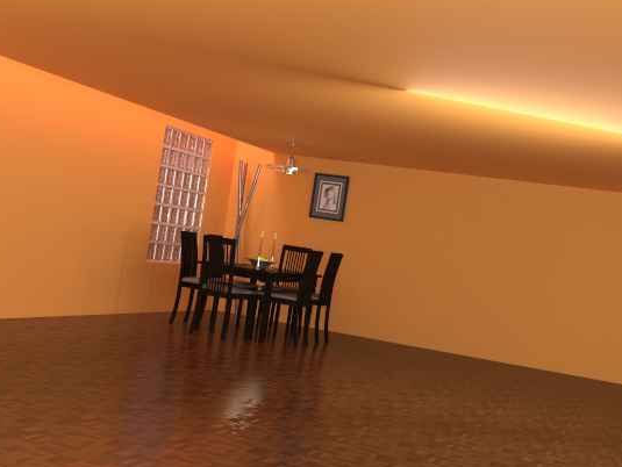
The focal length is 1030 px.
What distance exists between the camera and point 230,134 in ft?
30.3

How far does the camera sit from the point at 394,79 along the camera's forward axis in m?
5.08

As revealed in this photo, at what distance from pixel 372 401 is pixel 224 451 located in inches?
83.0

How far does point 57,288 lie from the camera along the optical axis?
310 inches

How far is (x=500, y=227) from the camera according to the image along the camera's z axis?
9.93 m

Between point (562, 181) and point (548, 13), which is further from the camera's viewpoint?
point (562, 181)

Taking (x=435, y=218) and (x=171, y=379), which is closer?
(x=171, y=379)

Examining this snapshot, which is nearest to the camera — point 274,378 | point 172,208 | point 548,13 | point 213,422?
point 548,13

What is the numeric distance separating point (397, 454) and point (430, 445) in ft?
1.32

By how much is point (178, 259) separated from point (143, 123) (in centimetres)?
161

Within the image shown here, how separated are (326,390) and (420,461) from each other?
173 cm

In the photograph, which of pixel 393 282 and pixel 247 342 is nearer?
pixel 247 342

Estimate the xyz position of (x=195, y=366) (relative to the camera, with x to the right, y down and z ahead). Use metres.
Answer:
(-0.71, 0.83, 6.35)

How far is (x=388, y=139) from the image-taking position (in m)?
7.87

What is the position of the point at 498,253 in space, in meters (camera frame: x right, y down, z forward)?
(1.76, 0.19, 9.93)

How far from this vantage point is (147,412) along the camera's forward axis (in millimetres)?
4601

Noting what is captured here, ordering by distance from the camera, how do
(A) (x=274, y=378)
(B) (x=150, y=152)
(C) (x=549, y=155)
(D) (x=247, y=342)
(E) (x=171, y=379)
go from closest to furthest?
(E) (x=171, y=379)
(A) (x=274, y=378)
(C) (x=549, y=155)
(D) (x=247, y=342)
(B) (x=150, y=152)

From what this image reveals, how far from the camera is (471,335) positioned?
996 cm

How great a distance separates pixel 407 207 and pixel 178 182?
227cm

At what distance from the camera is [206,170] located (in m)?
10.2

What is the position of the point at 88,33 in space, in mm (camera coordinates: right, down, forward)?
(-1071, -968, 4922)

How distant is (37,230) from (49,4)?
3.44 meters

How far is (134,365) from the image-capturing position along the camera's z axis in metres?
5.99
